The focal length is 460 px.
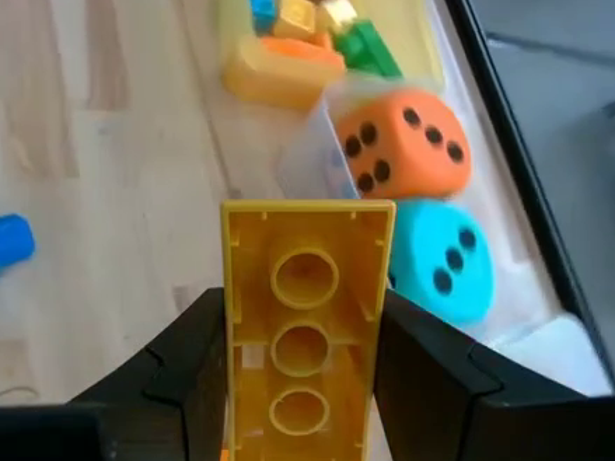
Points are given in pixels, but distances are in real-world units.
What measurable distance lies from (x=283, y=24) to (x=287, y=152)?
0.12 meters

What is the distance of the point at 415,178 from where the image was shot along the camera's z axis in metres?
0.32

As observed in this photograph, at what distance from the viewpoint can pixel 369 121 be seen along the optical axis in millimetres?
333

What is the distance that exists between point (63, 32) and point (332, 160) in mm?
206

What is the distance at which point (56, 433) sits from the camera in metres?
0.03

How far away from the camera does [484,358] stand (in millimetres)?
73

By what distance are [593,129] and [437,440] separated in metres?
2.85

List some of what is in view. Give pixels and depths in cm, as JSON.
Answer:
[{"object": "yellow three-stud brick", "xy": [304, 329], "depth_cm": 9.6}]

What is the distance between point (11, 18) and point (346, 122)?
24.2 cm

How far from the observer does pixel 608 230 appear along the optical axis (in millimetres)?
2236

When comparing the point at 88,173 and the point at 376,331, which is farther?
the point at 88,173

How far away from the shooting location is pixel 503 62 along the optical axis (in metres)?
2.25

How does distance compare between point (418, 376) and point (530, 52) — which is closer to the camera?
point (418, 376)

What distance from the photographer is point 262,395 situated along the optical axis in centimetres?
9.6

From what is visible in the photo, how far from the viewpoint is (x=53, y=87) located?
0.29 m

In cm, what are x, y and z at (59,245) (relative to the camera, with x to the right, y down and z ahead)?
(-14.9, 0.9, 25.9)

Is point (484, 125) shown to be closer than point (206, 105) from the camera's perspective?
No

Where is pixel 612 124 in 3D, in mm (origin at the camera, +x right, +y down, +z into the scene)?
(1630, -571, 2603)
